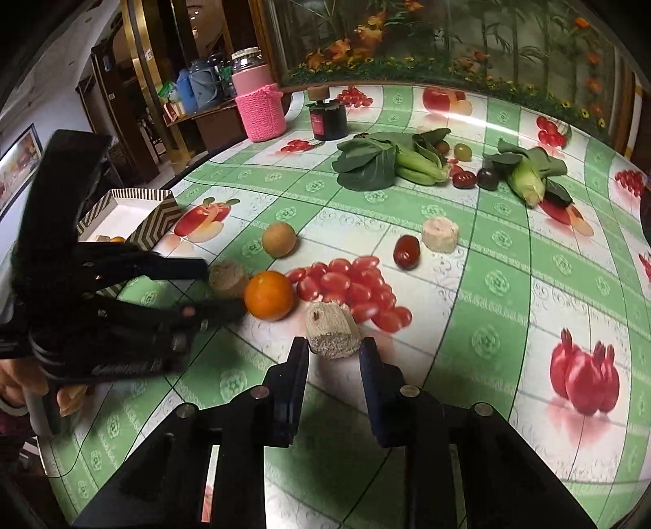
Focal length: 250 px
in the picture how much farther away the spot at (464, 327) is than the spot at (342, 454)
Use a full sentence.
Answer:
Compared with the spot at (342, 454), the spot at (464, 327) is farther from the lens by 3.2 centimeters.
Pick the nearer of the spot at (212, 137) and the spot at (325, 150). Use a full sentence.
Answer:
Measured from the camera, the closer of the spot at (212, 137) and the spot at (325, 150) is the spot at (325, 150).
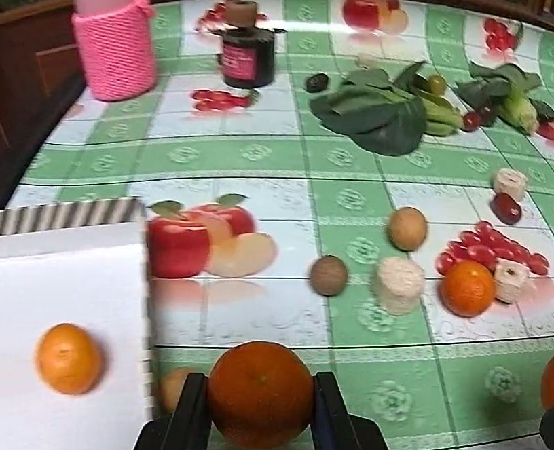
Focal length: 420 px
in the picture how much farther away the spot at (443, 191) is than the spot at (168, 279)
Use a full sentence.
Answer:
Compared with the spot at (168, 279), the spot at (443, 191) is farther from the lens by 6.8 centimeters.
Pick the nearer of the spot at (106, 177) and the spot at (138, 397). Use a full sentence.
Answer:
Measured from the camera, the closer of the spot at (106, 177) and the spot at (138, 397) is the spot at (138, 397).
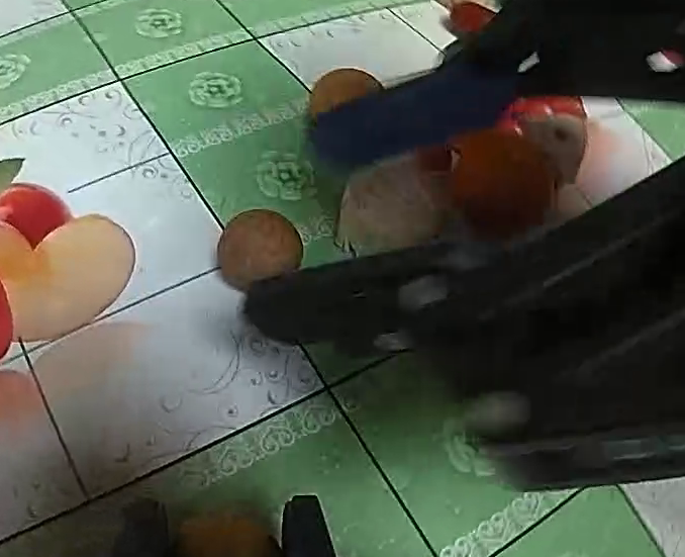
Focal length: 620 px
in the picture how much farther away the spot at (604, 57) is than the spot at (667, 362)
Use a full sentence.
Answer:
Compared with the spot at (667, 362), the spot at (604, 57) is farther from the lens by 5.5 centimeters.
Pick the nearer of the spot at (338, 462) and the spot at (275, 144). Use a full sentence.
Answer:
Measured from the camera, the closer of the spot at (338, 462) and the spot at (275, 144) is the spot at (338, 462).
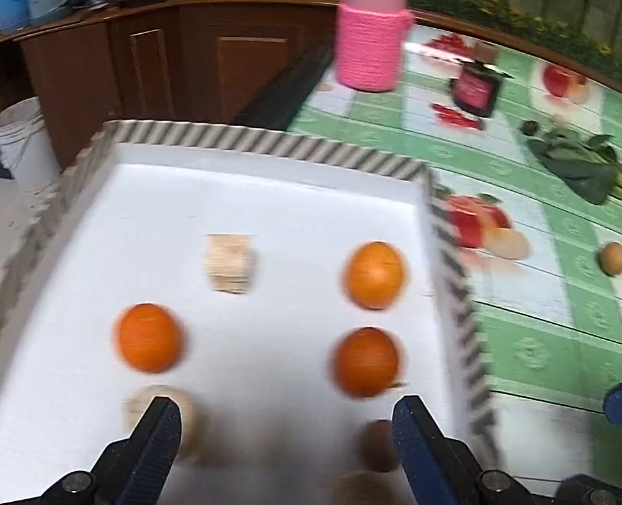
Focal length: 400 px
in the picture how much farther away the spot at (530, 175) is than the spot at (27, 448)
Use a full sentence.
Answer:
Compared with the spot at (27, 448), the spot at (530, 175) is farther from the lens by 22.2 centimeters.
Pick the nearer of the spot at (381, 187) and the spot at (235, 278). Use a full sentence.
Answer:
Measured from the camera, the closer of the spot at (381, 187) and the spot at (235, 278) is the spot at (235, 278).
